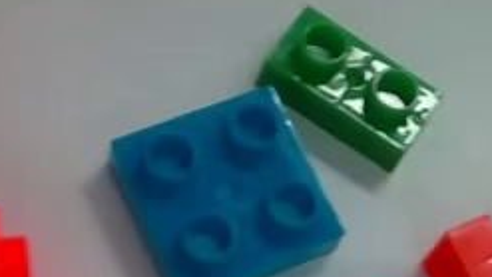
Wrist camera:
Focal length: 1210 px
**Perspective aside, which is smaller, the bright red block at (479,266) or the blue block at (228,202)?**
bright red block

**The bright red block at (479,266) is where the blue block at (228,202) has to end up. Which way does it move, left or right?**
right

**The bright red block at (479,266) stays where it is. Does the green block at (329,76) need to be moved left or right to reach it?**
right

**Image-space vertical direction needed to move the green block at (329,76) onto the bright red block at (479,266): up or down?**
down

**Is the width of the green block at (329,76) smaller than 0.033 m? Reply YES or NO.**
YES.

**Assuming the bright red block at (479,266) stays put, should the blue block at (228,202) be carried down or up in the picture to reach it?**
down

